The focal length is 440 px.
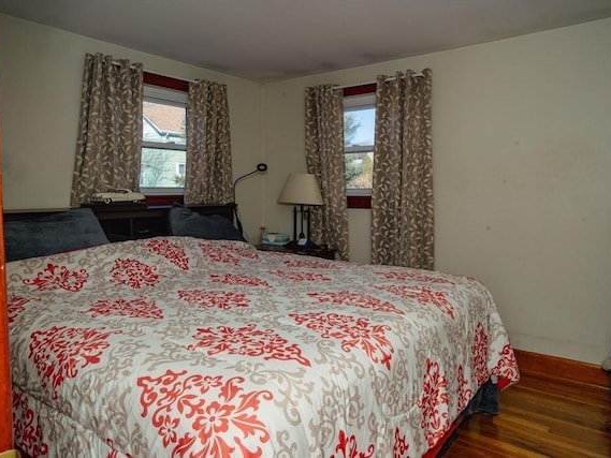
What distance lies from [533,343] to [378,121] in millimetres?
2059

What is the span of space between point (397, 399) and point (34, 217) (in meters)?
2.29

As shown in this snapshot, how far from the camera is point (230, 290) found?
2.07 meters

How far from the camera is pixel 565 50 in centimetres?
290

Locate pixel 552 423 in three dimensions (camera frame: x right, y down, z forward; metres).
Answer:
(1.35, 1.06, 2.39)

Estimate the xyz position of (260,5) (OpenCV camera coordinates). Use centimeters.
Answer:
(-26, -129, 251)

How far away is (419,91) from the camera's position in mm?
3437

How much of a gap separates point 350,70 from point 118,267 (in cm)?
263

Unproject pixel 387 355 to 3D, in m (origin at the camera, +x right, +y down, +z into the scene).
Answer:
(0.27, 0.41, 1.42)

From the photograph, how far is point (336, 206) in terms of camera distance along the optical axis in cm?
390

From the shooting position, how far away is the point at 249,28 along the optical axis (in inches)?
113

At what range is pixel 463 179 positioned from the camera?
3.36 m

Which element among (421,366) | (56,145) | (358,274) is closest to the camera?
(421,366)

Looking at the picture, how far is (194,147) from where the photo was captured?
3.68 metres

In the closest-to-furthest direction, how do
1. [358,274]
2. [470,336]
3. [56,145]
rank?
1. [470,336]
2. [358,274]
3. [56,145]

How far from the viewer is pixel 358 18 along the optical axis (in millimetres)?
2699

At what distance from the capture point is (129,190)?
3159mm

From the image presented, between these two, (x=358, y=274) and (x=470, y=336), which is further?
(x=358, y=274)

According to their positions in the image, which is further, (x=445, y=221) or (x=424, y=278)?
(x=445, y=221)

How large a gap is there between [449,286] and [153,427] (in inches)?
61.0

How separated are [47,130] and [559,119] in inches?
135

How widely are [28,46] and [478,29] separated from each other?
290 cm
